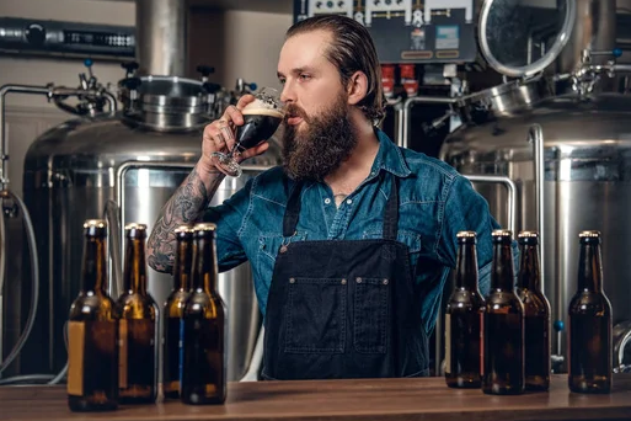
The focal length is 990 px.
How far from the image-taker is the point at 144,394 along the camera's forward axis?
137cm

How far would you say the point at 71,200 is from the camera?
4.12m

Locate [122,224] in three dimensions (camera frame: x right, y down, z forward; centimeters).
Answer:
(-66, 5, 338)

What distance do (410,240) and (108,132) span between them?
2189mm

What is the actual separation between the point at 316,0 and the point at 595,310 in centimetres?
348

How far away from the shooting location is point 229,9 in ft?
18.4

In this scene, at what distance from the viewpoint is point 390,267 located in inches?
81.5

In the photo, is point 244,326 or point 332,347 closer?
point 332,347

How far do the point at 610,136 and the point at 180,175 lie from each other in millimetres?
1659

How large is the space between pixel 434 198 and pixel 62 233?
2.41 meters

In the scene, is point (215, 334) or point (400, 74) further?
point (400, 74)

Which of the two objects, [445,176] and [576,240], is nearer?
[445,176]

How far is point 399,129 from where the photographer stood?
4.70 m

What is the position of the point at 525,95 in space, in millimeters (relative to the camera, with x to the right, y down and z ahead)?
(858, -469, 4012)

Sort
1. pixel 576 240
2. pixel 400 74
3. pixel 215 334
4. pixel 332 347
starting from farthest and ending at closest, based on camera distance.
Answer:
pixel 400 74
pixel 576 240
pixel 332 347
pixel 215 334

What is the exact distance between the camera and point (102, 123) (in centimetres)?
411

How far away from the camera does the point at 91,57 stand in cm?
523

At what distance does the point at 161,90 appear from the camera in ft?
14.0

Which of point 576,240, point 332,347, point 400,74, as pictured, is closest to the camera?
point 332,347

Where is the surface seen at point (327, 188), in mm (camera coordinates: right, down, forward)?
(28, -49, 2233)

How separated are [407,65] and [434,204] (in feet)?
8.72

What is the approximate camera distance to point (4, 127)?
4.92 meters

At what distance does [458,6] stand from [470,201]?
2.67 metres
